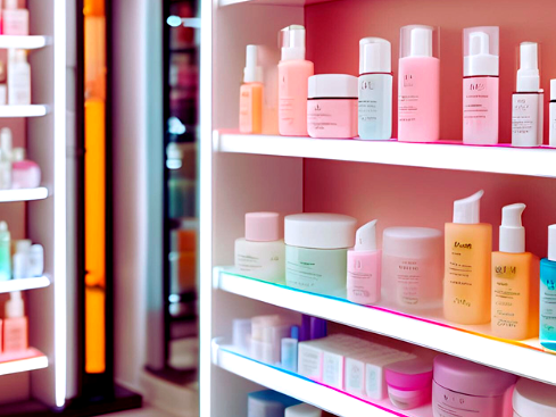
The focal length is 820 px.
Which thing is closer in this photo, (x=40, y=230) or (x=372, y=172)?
(x=372, y=172)

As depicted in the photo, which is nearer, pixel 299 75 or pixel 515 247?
pixel 515 247

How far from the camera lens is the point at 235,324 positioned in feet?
5.77

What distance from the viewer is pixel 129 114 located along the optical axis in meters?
2.73

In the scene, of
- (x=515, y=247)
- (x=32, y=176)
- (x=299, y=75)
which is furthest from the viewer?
(x=32, y=176)

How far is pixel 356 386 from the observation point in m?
1.51

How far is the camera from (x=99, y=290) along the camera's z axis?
8.70 ft

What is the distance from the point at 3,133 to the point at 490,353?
1654 mm

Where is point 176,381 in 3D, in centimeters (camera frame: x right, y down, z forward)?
(-33, 56, 267)

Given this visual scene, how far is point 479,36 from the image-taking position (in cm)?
126

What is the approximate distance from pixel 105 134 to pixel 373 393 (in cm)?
145

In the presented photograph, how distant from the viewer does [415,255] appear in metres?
1.41

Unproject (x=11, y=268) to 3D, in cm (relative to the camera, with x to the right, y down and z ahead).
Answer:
(-81, 18, 245)

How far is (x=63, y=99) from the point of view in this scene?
2.39m

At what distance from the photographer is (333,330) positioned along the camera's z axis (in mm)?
1875

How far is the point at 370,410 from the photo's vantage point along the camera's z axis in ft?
4.77

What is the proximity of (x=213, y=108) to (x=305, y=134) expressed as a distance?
258 mm

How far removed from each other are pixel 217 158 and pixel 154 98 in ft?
3.28

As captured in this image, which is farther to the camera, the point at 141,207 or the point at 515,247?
the point at 141,207

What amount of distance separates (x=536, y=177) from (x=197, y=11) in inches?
59.2

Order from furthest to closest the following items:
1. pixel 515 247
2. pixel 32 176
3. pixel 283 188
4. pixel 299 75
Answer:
1. pixel 32 176
2. pixel 283 188
3. pixel 299 75
4. pixel 515 247

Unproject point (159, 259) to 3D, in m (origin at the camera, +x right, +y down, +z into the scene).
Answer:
(-0.39, 0.17, 2.72)

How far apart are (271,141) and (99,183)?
1163 millimetres
